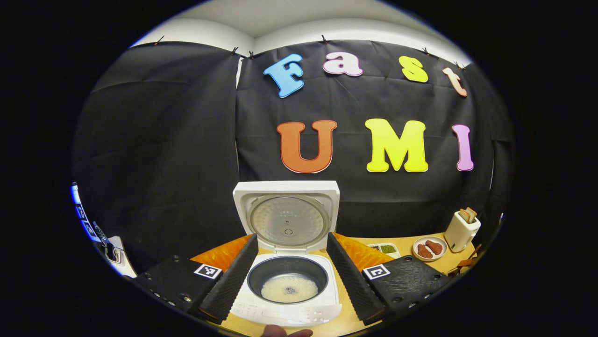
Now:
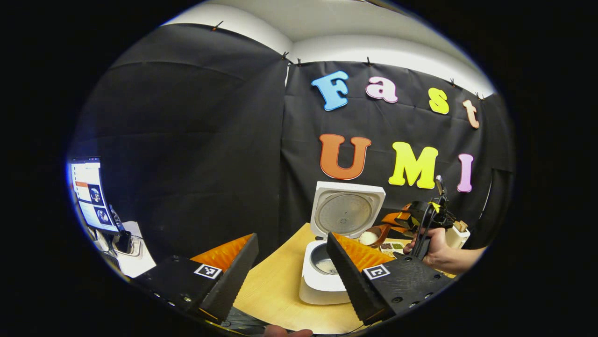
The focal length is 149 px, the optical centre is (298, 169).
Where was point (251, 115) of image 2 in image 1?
[198, 117]
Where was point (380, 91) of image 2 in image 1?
[340, 65]
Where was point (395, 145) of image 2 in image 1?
[368, 123]
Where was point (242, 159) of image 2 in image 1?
[195, 165]
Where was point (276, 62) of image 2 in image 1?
[225, 59]
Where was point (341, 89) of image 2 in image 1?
[295, 71]
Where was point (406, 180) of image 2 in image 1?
[390, 164]
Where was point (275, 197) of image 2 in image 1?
hidden
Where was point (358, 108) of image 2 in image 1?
[317, 88]
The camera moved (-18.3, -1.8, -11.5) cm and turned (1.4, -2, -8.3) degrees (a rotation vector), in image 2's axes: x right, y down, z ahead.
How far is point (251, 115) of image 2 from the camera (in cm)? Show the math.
Match in image 1: (198, 117)
Lens distortion: too large to triangulate
Depth ≈ 73.1 cm
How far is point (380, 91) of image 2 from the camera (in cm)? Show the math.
Match in image 1: (340, 65)
Lens distortion: too large to triangulate
Depth ≈ 72.5 cm
